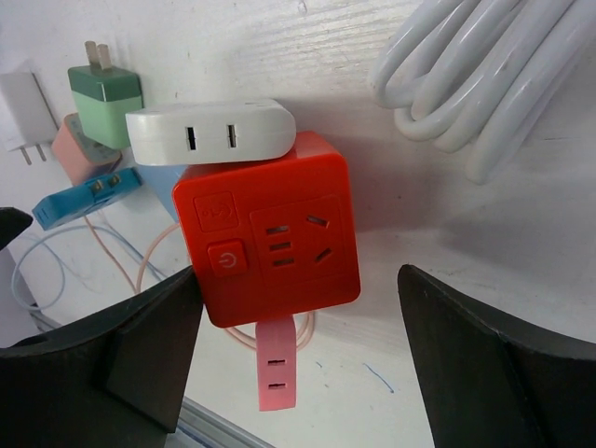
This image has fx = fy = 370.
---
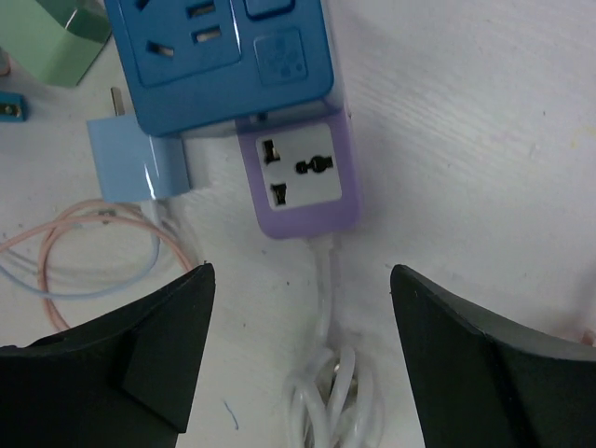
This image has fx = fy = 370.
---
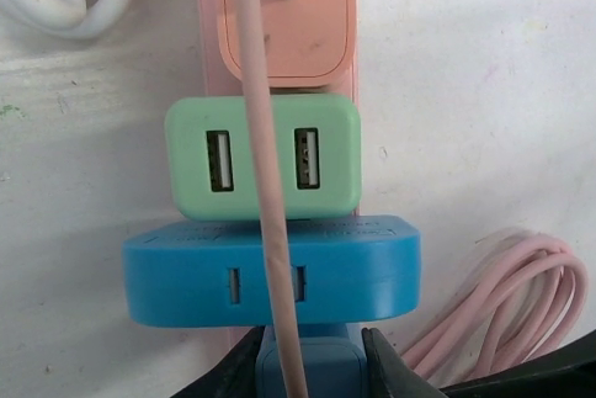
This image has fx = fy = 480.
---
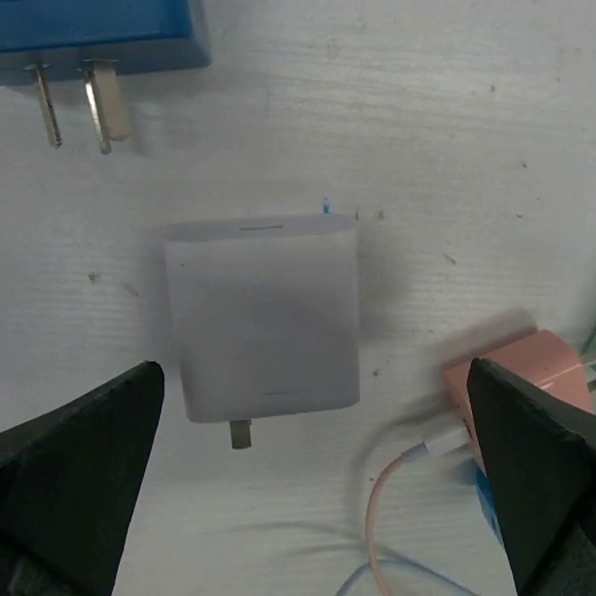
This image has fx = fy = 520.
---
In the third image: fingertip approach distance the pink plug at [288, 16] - 3.4 cm
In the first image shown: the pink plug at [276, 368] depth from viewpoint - 15.5 cm
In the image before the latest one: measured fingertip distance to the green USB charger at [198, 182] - 6.3 cm
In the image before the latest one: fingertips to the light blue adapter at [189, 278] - 5.3 cm
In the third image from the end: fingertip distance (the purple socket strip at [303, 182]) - 4.1 cm
